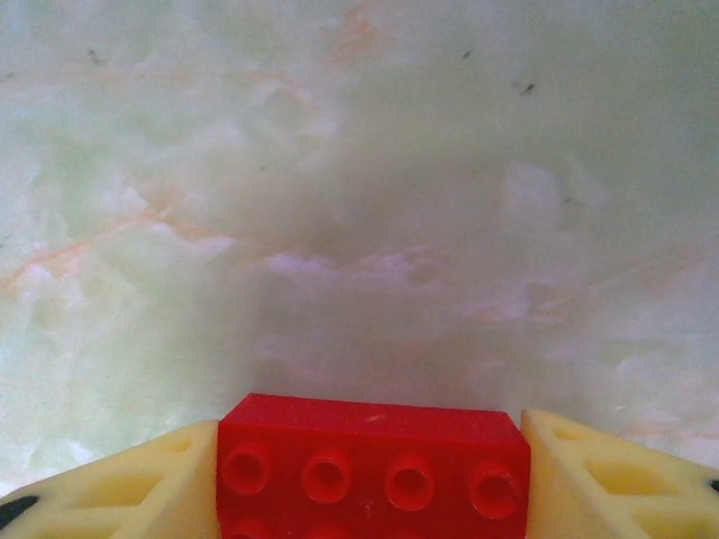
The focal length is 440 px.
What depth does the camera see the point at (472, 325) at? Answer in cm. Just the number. 10.5
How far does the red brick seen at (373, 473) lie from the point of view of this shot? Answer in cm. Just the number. 7.9
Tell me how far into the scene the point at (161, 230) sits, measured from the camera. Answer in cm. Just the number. 10.9
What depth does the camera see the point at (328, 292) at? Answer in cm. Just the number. 10.7
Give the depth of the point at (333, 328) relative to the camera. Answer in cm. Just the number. 10.7
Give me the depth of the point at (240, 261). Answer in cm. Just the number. 10.8
